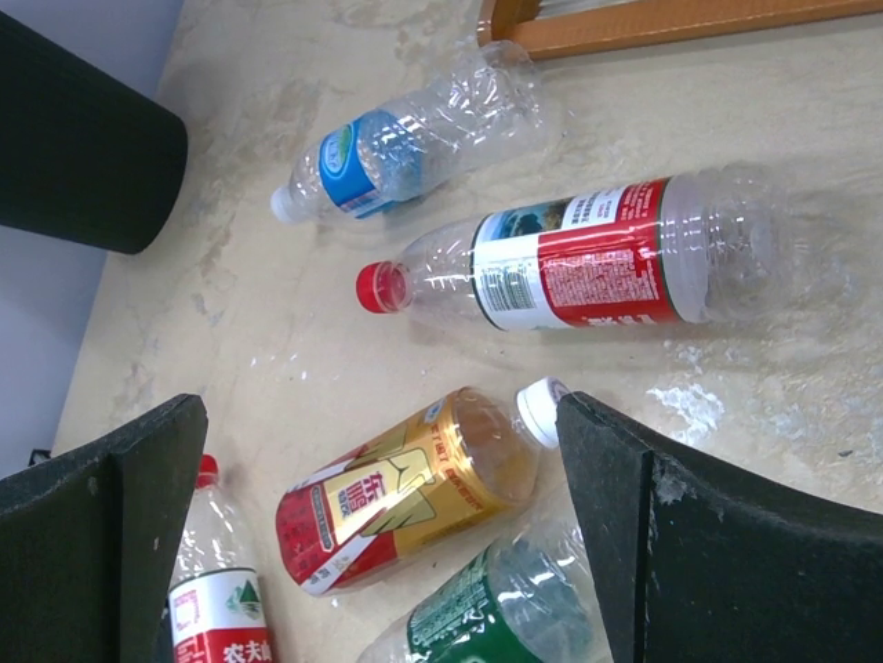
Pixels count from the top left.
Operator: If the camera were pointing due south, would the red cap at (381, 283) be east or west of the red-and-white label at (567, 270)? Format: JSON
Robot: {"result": "east"}
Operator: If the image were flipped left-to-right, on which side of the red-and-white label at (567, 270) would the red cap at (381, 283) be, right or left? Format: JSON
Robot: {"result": "right"}
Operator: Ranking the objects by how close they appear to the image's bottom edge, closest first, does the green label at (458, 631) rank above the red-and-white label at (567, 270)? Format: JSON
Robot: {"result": "yes"}
